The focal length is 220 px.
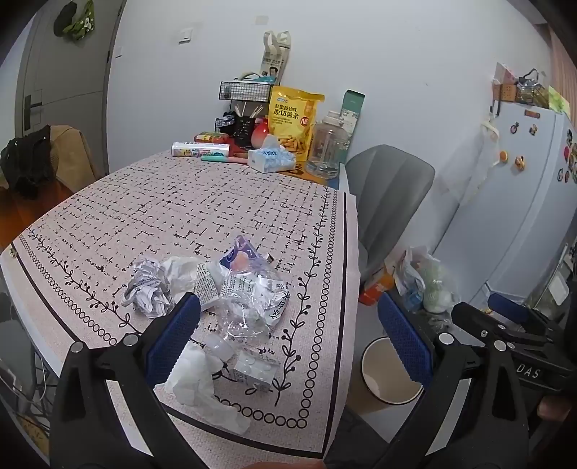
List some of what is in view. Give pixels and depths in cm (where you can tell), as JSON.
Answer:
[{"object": "snack bag", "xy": [294, 119], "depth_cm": 75.5}, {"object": "table", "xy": [224, 202], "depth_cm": 46.3}, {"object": "white tissue", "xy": [202, 390], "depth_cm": 14.3}, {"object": "fridge", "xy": [523, 188]}, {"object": "small carton", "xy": [254, 372], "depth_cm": 18.4}, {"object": "round trash bin", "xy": [388, 373], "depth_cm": 63.5}]

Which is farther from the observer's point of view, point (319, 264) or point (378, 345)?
point (378, 345)

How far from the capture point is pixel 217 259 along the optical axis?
1.043 feet

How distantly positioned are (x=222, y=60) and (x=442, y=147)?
1.26 meters

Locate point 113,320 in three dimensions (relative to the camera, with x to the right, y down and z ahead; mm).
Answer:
(-208, 106, 187)

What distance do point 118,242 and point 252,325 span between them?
0.898ft

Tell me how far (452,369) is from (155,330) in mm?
110

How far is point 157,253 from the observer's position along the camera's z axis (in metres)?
0.30

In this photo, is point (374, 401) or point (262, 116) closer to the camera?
point (374, 401)

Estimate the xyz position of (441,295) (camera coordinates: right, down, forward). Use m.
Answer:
(0.717, 0.300, 0.827)

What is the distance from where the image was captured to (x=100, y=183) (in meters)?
0.43

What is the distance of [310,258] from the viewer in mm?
366

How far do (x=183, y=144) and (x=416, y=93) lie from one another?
106.5 cm

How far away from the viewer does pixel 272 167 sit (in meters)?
0.66

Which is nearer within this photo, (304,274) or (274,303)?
(274,303)

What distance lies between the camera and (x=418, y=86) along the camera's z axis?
77.4cm

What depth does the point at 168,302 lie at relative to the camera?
0.672 ft

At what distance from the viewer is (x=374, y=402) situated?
445mm
